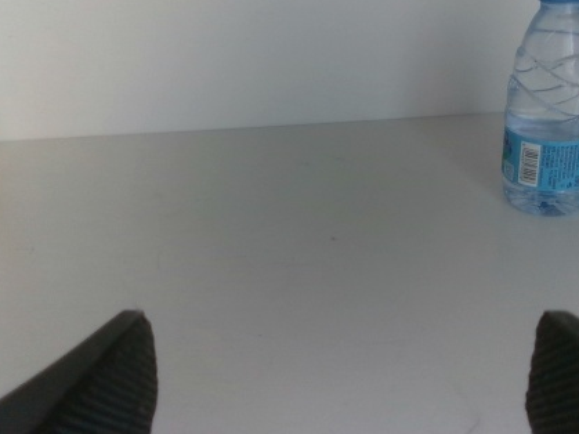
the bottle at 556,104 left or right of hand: right
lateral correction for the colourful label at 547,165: right by 5.9 in
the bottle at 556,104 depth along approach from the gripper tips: 11.8 in
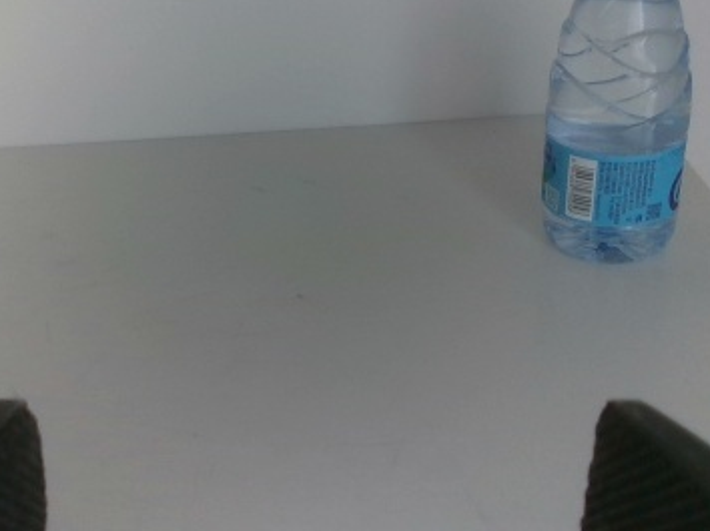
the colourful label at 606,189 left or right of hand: right
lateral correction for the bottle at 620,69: right by 5.9 in
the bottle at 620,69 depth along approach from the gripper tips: 12.0 in
